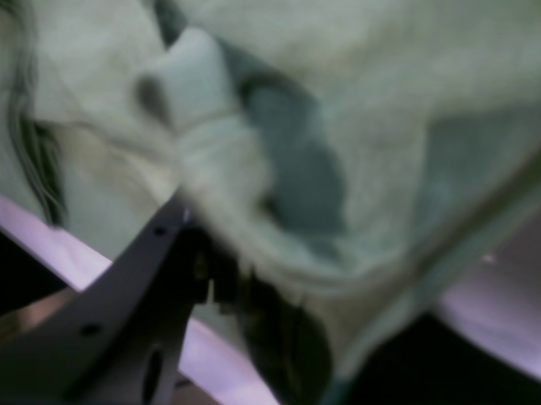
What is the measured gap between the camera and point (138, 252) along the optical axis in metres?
0.075

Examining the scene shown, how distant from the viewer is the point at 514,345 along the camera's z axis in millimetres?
109

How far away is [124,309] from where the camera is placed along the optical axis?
59 mm

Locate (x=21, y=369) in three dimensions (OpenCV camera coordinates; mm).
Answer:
(-34, 23, 46)

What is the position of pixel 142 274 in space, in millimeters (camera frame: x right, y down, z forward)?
(-25, 14, 68)

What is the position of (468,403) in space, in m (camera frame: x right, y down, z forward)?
(0.025, 0.025, 0.046)

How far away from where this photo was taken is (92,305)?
0.060 metres

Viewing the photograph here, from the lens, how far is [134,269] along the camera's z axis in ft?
0.228

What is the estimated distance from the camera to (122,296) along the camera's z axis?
0.203 ft

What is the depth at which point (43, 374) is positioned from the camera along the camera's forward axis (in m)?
0.045

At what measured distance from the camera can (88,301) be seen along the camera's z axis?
0.061m

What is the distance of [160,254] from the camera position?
0.074 metres
